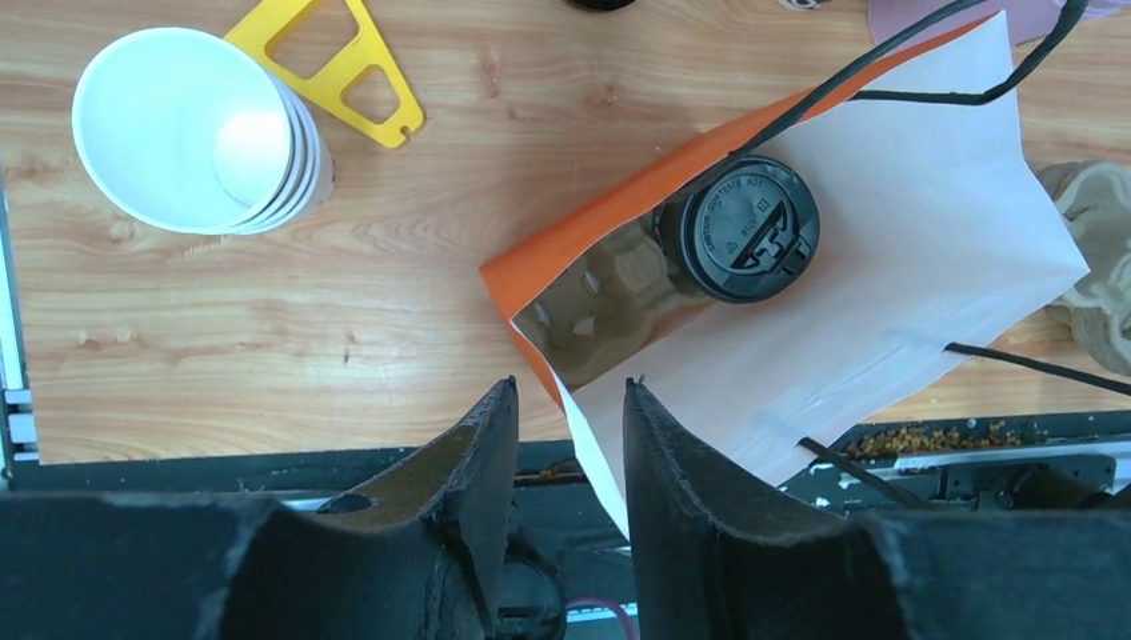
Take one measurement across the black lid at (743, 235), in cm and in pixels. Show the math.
Actual size ≈ 8.8 cm
Opposite edges: (683, 269), (812, 198)
Size in pixels = √((812 - 683)² + (269 - 198)²) = 147 px
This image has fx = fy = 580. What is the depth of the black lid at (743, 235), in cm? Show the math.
Depth = focal length · actual size / size in pixels = 580 · 8.8 / 147 = 34.7 cm
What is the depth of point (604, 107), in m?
0.446
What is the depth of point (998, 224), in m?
0.240
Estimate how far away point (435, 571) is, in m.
0.058
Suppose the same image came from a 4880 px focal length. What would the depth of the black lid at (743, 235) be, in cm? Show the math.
Depth = focal length · actual size / size in pixels = 4880 · 8.8 / 147 = 292.1 cm
